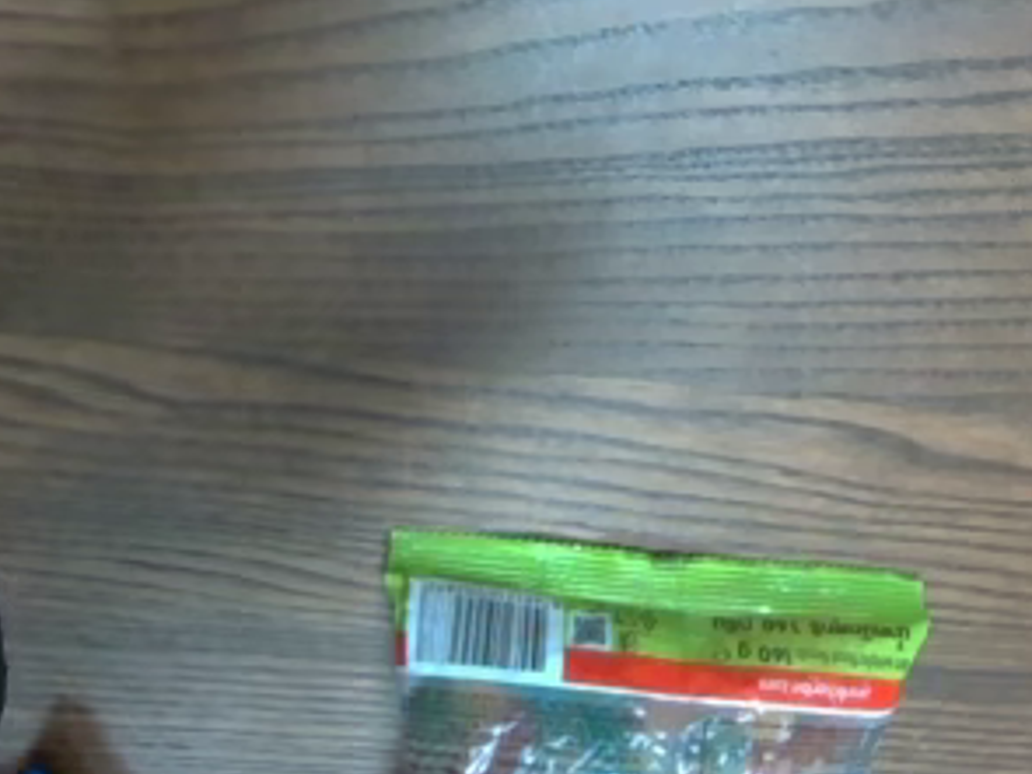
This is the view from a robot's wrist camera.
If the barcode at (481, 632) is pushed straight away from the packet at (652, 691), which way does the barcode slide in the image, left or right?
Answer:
Left
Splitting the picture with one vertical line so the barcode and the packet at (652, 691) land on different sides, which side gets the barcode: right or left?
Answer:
Left
